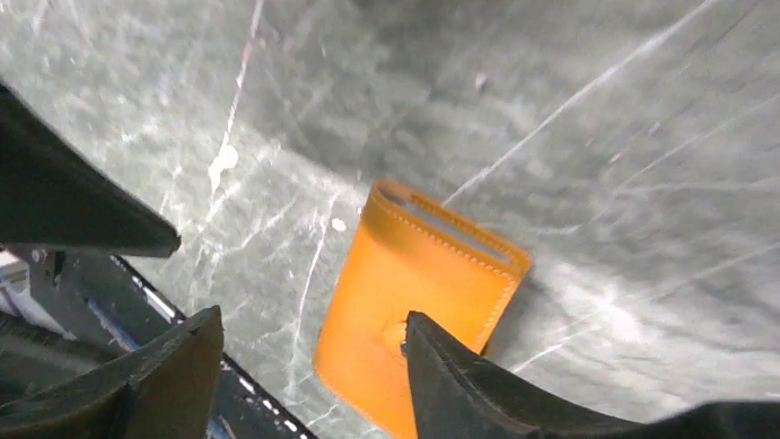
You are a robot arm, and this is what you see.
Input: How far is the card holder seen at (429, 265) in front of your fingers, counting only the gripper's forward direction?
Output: Around 41 millimetres to go.
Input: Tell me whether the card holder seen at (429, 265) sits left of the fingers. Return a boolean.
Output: False
